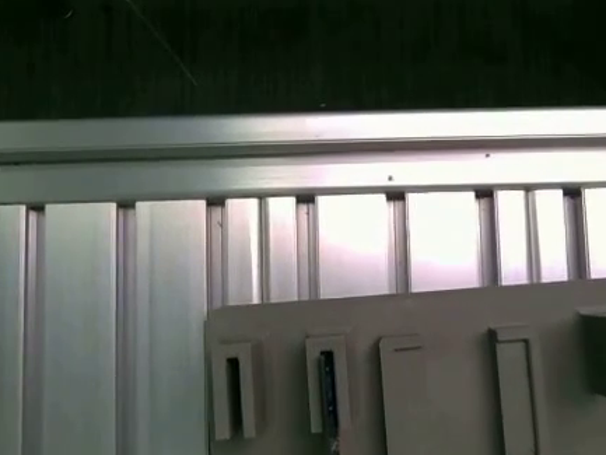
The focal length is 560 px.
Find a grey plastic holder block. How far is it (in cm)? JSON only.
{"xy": [237, 364], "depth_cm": 21.6}
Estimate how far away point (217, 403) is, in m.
0.207
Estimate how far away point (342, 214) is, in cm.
24.1
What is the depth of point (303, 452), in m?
0.229
